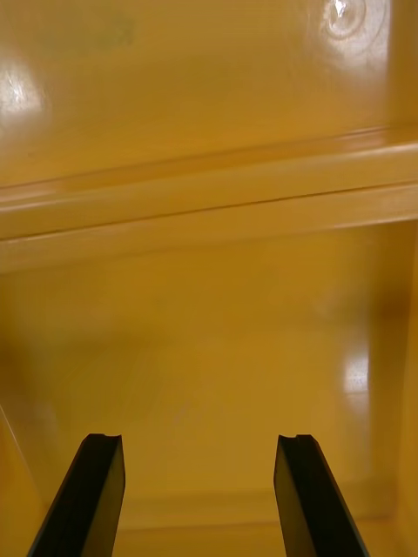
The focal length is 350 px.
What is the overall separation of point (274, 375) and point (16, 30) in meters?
0.26

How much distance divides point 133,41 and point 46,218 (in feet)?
0.35

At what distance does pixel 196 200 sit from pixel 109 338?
137 mm

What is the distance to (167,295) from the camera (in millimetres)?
225

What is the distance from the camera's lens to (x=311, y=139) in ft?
0.62

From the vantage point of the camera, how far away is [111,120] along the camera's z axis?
0.617ft

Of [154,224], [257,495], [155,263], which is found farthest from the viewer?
[257,495]

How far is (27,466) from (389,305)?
0.31 metres

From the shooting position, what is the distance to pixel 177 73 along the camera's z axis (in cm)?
17.9

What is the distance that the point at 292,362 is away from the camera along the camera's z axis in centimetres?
24.1

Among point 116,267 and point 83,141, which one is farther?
point 116,267

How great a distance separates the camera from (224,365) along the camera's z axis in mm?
243

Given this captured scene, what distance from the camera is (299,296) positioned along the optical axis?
0.731 feet

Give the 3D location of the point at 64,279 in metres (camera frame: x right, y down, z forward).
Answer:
(-0.089, 0.001, 0.223)

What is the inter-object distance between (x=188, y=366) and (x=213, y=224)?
0.13m

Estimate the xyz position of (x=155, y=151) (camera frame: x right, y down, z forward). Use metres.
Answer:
(-0.026, -0.071, 0.193)

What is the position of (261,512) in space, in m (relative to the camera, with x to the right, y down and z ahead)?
(0.052, 0.203, 0.294)

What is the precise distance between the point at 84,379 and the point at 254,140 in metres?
0.20

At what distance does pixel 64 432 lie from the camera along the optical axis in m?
0.27

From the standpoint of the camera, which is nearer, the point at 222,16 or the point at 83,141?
the point at 222,16

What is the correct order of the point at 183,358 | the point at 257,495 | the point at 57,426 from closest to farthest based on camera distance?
the point at 183,358, the point at 57,426, the point at 257,495

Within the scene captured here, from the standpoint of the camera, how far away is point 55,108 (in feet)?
0.61

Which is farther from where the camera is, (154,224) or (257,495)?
(257,495)
